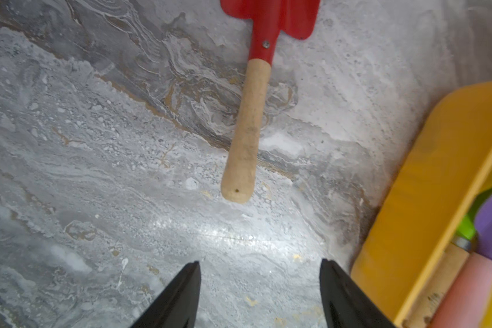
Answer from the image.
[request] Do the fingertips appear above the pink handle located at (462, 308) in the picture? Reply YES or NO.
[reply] YES
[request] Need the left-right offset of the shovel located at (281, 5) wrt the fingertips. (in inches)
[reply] right by 0.6 in
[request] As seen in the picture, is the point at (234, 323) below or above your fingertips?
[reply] below
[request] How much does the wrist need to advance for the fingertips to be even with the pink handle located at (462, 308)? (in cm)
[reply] approximately 2.8 cm
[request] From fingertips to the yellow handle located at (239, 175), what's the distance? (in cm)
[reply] approximately 4.9 cm
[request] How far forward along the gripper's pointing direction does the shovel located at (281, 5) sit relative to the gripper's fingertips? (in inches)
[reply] approximately 4.0 in
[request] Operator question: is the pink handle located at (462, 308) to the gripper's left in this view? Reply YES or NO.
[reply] NO
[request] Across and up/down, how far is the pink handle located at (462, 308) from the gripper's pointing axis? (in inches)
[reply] right by 6.6 in, then down by 3.4 in
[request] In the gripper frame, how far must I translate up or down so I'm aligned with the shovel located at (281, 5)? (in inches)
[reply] up by 4.6 in
